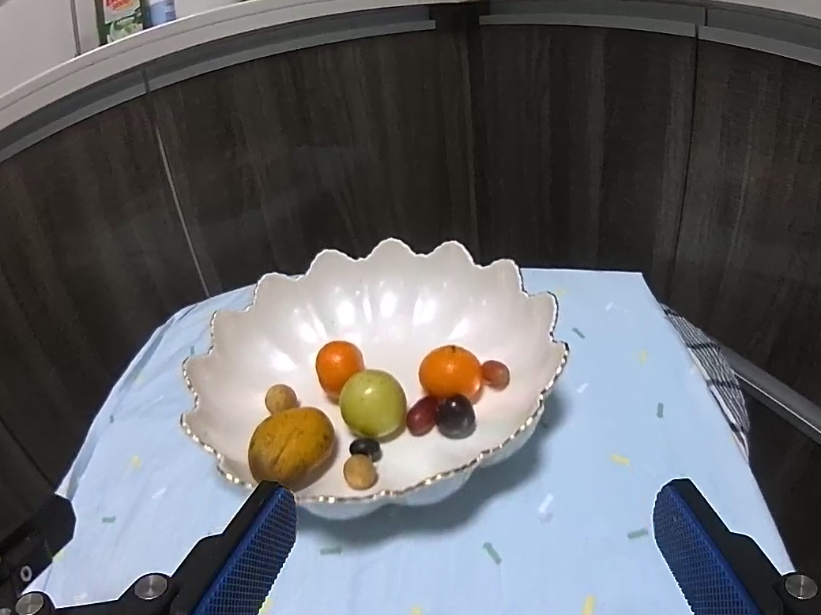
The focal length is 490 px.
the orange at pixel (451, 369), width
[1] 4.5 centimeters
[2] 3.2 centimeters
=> 1
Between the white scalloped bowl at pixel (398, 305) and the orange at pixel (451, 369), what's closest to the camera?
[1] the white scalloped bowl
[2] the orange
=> 2
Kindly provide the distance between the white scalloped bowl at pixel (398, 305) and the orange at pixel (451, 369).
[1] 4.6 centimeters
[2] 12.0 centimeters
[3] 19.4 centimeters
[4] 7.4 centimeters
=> 2
